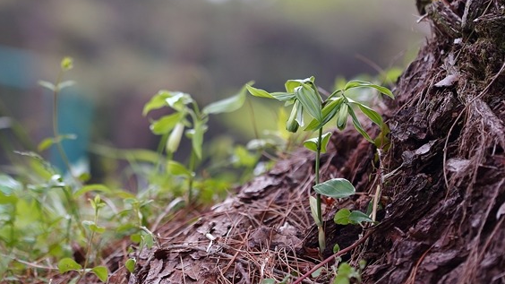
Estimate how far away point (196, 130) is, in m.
0.76
